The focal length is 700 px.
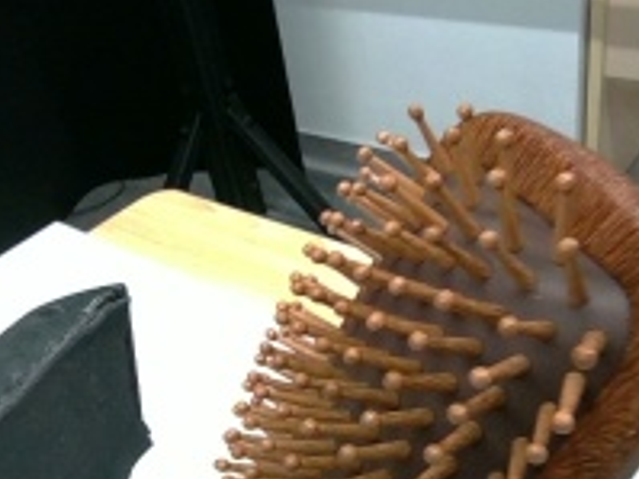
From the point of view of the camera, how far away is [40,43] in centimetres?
138.0

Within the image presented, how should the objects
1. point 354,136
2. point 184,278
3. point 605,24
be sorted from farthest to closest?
point 354,136
point 605,24
point 184,278

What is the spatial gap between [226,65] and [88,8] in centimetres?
27.8

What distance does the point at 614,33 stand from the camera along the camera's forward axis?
123.7 cm

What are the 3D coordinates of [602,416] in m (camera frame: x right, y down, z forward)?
(0.041, 0.025, 0.096)

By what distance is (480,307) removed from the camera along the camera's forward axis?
4.24 inches

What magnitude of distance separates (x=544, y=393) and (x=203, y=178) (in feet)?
5.02

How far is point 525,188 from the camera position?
0.379ft

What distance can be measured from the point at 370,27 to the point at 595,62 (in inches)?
19.41

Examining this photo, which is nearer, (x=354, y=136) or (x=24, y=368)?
(x=24, y=368)

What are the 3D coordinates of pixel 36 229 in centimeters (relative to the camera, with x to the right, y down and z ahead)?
(-57.1, -1.8, 148.3)

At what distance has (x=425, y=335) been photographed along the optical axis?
108mm

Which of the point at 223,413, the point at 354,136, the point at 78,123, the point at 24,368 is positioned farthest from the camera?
the point at 354,136

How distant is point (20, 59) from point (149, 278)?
1.04 meters

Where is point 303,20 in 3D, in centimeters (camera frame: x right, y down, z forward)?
(-3.2, -50.2, 163.9)

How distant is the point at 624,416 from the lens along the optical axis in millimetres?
94

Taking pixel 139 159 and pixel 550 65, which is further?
pixel 139 159

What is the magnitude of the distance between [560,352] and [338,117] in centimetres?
166.9

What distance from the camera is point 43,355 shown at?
0.08 m

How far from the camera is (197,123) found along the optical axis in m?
1.51

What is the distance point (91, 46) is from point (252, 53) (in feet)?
1.04

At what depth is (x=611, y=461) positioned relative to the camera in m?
0.10
